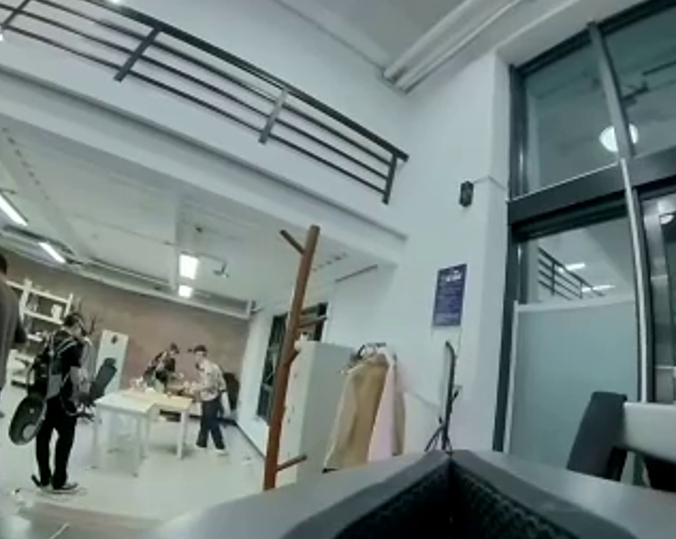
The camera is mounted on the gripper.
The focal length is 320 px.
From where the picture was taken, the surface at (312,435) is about 110.3 inches away.
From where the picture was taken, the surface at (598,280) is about 60.0 inches away.
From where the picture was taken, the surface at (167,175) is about 89.1 inches away.
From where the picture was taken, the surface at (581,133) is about 75.4 inches away.
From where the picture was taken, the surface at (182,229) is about 147.4 inches away.
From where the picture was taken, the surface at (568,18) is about 79.8 inches away.
